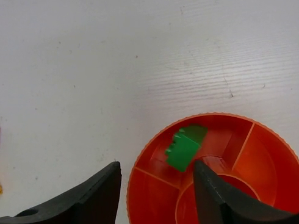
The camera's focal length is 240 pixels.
Is the orange bowl seen at <274, 170> positioned to the left or right of the gripper in this frame?
right
Looking down the gripper's axis, how far ahead of the tips is the orange bowl seen at <274, 170>?
~4.8 centimeters
